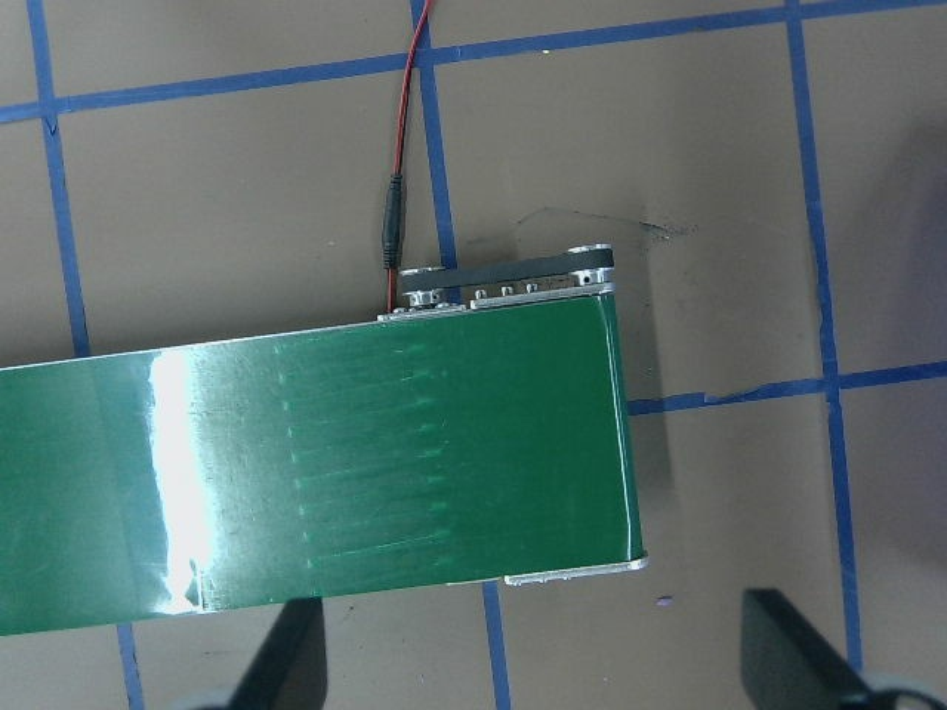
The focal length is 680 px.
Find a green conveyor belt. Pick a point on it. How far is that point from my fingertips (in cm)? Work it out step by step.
Where the fingertips would meet: at (528, 607), depth ≈ 16.0 cm
Green conveyor belt: at (412, 451), depth ≈ 38.4 cm
Forward = object depth − fingertip depth = 38.4 − 16.0 = 22.4 cm
Right of the fingertips ≈ -5.0 cm
Down from the fingertips ≈ -0.3 cm
Total distance = √(forward² + right² + down²) = √(22.4² + (-5.0)² + (-0.3)²) = 23.0 cm
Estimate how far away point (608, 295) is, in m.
0.382
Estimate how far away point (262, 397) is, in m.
0.383
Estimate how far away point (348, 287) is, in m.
0.443
